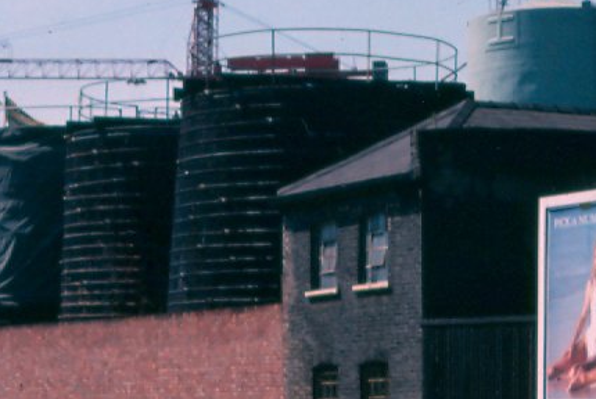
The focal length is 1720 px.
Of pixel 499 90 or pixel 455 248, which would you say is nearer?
pixel 455 248

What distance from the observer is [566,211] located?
96.3ft

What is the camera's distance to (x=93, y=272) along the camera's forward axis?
50.8m

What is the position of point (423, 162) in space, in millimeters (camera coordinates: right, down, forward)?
(2417, -707, 33063)

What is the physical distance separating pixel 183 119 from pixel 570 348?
18.7 meters

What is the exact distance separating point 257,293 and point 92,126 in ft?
38.1

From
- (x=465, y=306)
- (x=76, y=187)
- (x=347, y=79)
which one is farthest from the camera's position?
(x=76, y=187)

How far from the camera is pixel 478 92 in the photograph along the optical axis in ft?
155

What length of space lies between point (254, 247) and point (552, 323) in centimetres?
1481

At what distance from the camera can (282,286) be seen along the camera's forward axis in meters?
39.8

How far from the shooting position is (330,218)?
120 ft

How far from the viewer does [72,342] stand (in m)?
48.0

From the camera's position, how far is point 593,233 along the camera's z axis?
28645mm

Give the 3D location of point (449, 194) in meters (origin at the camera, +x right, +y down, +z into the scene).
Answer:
(2.94, -0.09, 33.27)

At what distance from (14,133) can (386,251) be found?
29.8m

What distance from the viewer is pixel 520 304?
3380 cm

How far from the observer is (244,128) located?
1698 inches

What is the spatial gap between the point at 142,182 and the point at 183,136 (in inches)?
214

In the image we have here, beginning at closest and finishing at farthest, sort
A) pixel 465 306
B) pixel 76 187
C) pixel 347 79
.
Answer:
1. pixel 465 306
2. pixel 347 79
3. pixel 76 187

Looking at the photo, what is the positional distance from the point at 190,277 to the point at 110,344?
11.0 feet

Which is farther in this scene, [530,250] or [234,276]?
[234,276]

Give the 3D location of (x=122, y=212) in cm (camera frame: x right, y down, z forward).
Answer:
(-508, 37, 5047)

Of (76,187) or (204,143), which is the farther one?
(76,187)
